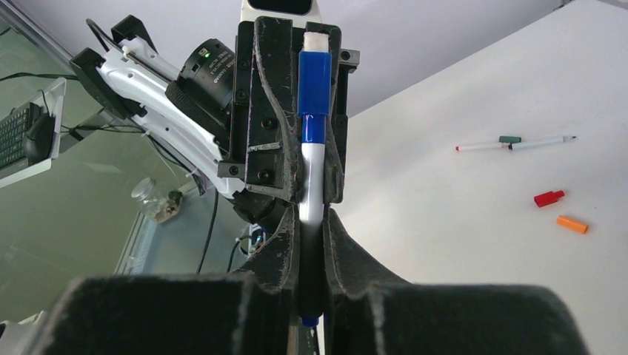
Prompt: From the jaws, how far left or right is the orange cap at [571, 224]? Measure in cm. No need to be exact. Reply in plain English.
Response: Should be 32 cm to the right.

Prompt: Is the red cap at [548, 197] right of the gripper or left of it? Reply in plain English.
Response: That's right.

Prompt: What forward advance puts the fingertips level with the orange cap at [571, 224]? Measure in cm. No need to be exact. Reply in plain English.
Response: 12 cm along the approach axis.

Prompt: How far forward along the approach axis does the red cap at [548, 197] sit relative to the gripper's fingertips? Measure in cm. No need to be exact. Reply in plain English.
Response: Roughly 17 cm.

